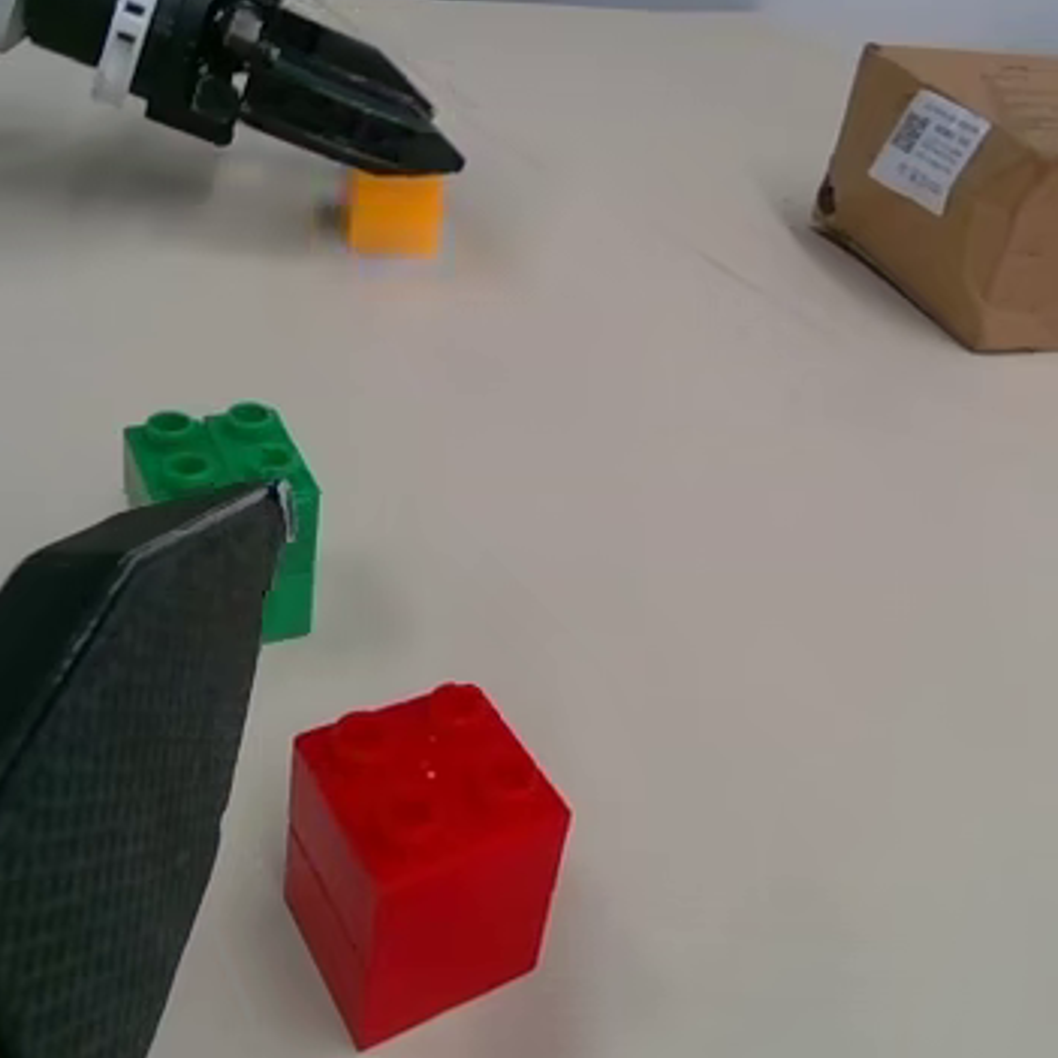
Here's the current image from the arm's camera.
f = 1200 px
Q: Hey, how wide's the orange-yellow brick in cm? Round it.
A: 3 cm
